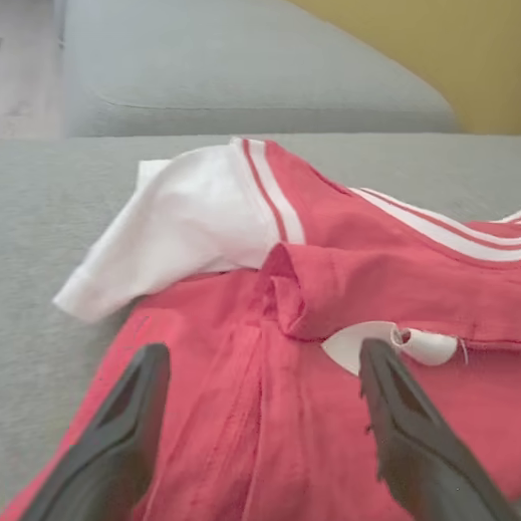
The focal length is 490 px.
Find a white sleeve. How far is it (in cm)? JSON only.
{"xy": [193, 228], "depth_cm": 21.6}
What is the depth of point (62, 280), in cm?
23.6
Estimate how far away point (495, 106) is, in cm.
72.9
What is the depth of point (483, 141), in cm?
48.5
